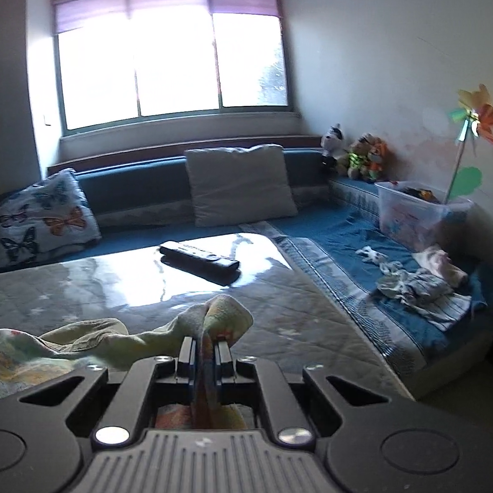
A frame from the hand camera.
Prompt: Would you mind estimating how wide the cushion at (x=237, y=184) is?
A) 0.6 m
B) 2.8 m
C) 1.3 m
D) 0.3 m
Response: A)

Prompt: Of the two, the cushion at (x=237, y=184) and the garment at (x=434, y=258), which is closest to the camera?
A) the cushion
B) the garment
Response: B)

